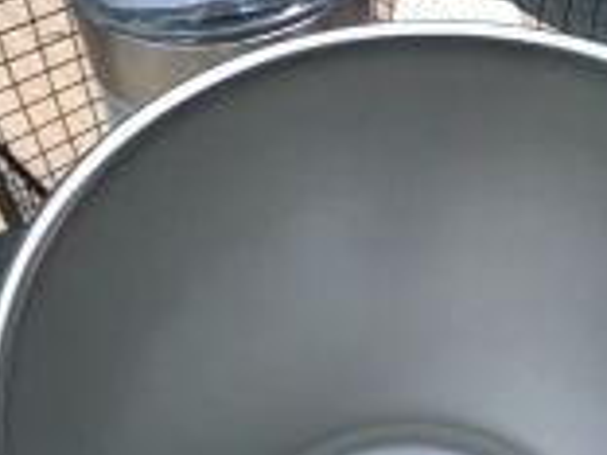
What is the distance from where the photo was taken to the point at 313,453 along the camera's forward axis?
11.0 cm

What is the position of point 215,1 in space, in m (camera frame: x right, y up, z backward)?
(-0.023, 0.060, -0.225)

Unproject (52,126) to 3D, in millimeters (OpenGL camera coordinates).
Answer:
(-131, 54, -457)

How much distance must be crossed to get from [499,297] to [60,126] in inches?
15.33

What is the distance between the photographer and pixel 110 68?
9.25 inches

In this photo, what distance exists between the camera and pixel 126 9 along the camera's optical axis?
22.6cm

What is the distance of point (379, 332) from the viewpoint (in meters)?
0.106

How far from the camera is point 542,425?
10.5cm

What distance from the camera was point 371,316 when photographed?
4.13 inches

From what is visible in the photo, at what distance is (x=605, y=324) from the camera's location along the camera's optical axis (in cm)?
9.8

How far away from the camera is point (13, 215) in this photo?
1.183ft

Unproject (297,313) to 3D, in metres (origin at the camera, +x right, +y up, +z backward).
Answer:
(0.000, -0.010, -0.102)

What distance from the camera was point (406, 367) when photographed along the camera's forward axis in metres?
0.109
